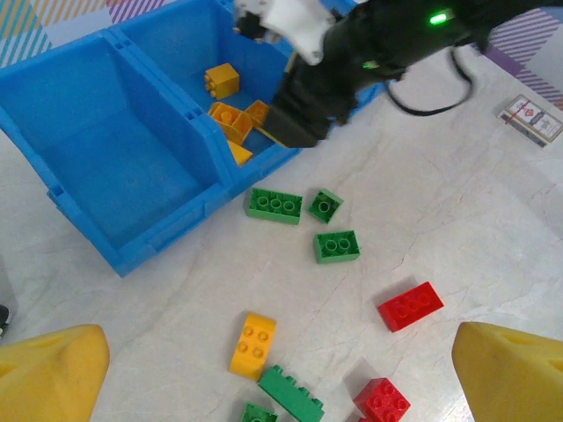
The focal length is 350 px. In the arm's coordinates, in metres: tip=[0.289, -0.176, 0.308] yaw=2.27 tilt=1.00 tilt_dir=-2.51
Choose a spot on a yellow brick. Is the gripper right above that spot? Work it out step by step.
Yellow brick: pixel (257, 336)
Spot straight below the gripper: (247, 396)
Error right in the image ~ 0.007 m
Error up in the image ~ 0.054 m
Image right, in the arm's axes = (cos(yaw), sin(yaw)) = (cos(2.27), sin(2.27)) = (-0.644, 0.765)
Image up, in the arm's axes = (-sin(yaw), cos(yaw)) = (-0.765, -0.644)
Move = error right * image right + error up * image up = 0.007 * (-0.644, 0.765) + 0.054 * (-0.765, -0.644) = (-0.046, -0.029) m
Target = tip + move = (0.289, -0.176) + (-0.046, -0.029) = (0.243, -0.205) m
Distance to move = sqrt((-0.046)**2 + (-0.029)**2) = 0.054 m
Lined up (within 0.02 m)? 0.054 >= 0.02, so no
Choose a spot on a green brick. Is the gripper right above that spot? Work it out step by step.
Green brick: pixel (339, 246)
Spot straight below the gripper: (247, 396)
Error right in the image ~ 0.101 m
Error up in the image ~ 0.154 m
Image right, in the arm's axes = (cos(yaw), sin(yaw)) = (cos(2.27), sin(2.27)) = (-0.644, 0.765)
Image up, in the arm's axes = (-sin(yaw), cos(yaw)) = (-0.765, -0.644)
Move = error right * image right + error up * image up = 0.101 * (-0.644, 0.765) + 0.154 * (-0.765, -0.644) = (-0.183, -0.022) m
Target = tip + move = (0.289, -0.176) + (-0.183, -0.022) = (0.106, -0.198) m
Distance to move = sqrt((-0.183)**2 + (-0.022)**2) = 0.184 m
Lined up (within 0.02 m)? 0.184 >= 0.02, so no
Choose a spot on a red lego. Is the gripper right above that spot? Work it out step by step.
Red lego: pixel (401, 311)
Spot straight below the gripper: (247, 396)
Error right in the image ~ 0.165 m
Error up in the image ~ 0.081 m
Image right, in the arm's axes = (cos(yaw), sin(yaw)) = (cos(2.27), sin(2.27)) = (-0.644, 0.765)
Image up, in the arm's axes = (-sin(yaw), cos(yaw)) = (-0.765, -0.644)
Move = error right * image right + error up * image up = 0.165 * (-0.644, 0.765) + 0.081 * (-0.765, -0.644) = (-0.168, 0.074) m
Target = tip + move = (0.289, -0.176) + (-0.168, 0.074) = (0.121, -0.102) m
Distance to move = sqrt((-0.168)**2 + 0.074**2) = 0.184 m
Lined up (within 0.02 m)? 0.184 >= 0.02, so no
